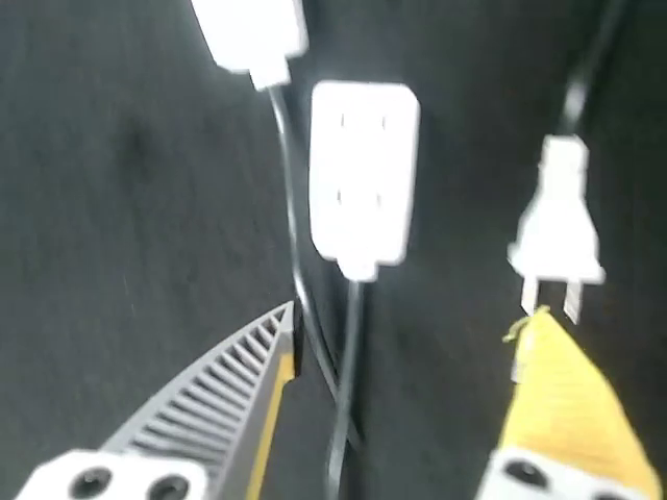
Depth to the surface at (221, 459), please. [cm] 8.0 centimeters
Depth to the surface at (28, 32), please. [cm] 16.6 centimeters
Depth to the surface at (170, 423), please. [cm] 8.7 centimeters
